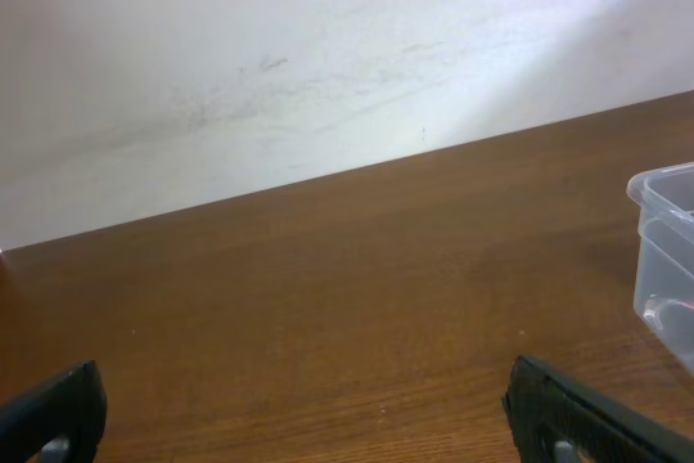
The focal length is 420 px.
How far in the gripper's pointing direction does the container @ (675, 192) lie beyond the fingertips? 17 cm.
teleop check: sideways distance from claw to the container @ (675, 192)? 23 cm to the right.
